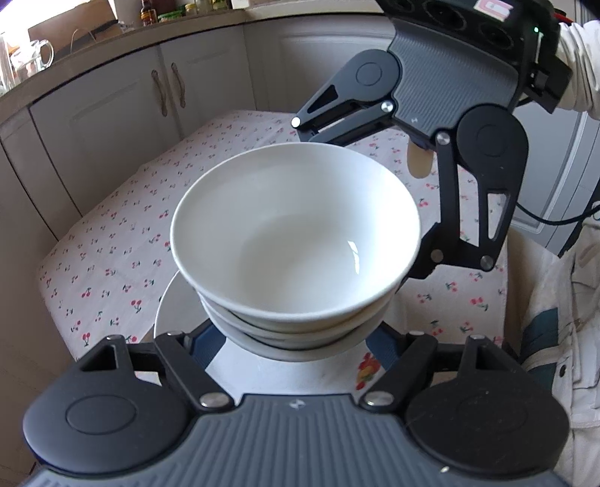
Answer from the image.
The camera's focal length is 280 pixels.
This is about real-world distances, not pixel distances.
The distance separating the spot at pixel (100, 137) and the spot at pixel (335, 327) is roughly 71.1 cm.
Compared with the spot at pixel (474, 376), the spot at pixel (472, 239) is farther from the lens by 21.8 cm.
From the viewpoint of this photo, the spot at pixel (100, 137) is 50.9 cm away.
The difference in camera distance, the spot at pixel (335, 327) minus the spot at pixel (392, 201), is -2.7 cm.
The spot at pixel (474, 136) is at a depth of 10.8 cm.
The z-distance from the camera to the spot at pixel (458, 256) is 12.0 cm.
